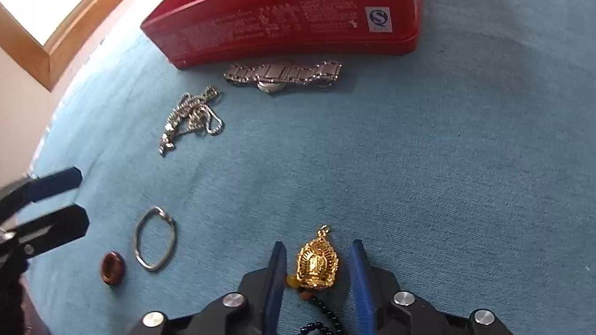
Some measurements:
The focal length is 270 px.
> What gripper opening do I need for the gold charm at <318, 260>? Use mm. Roughly is fine.
The gold charm at <318, 260> measures 19 mm across.
> Give me the depth of the gold charm at <318, 260>. Use mm. Roughly is fine.
Relative to the camera, the gold charm at <318, 260> sits at a depth of 123 mm.
